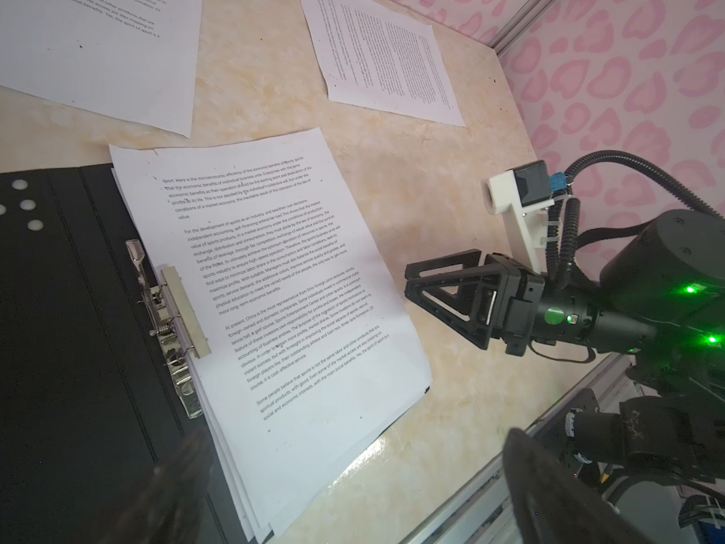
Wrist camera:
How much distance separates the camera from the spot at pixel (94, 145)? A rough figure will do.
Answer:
Roughly 0.24 metres from the viewpoint.
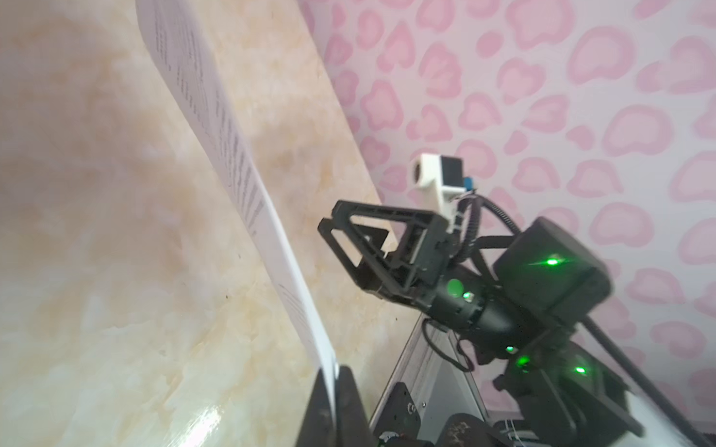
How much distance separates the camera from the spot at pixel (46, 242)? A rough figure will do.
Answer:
Roughly 0.21 metres from the viewpoint.
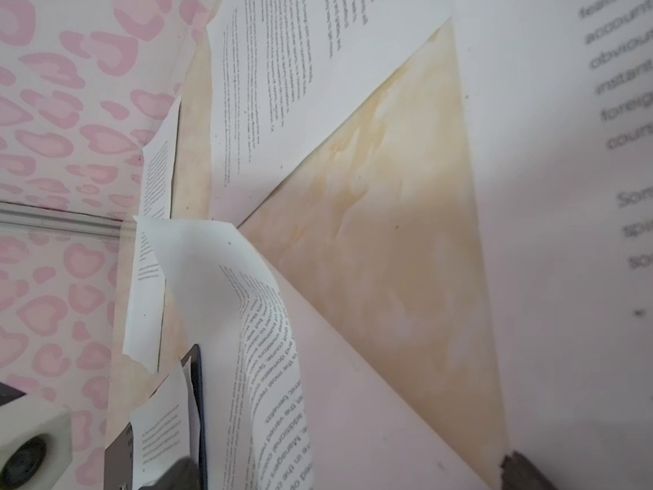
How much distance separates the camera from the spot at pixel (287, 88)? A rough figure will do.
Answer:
Roughly 0.23 metres from the viewpoint.
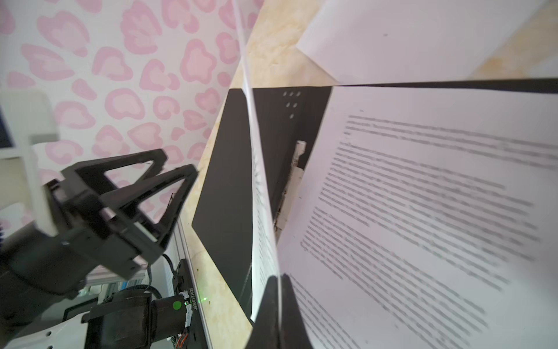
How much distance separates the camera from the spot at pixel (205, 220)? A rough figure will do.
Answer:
Roughly 0.41 metres from the viewpoint.
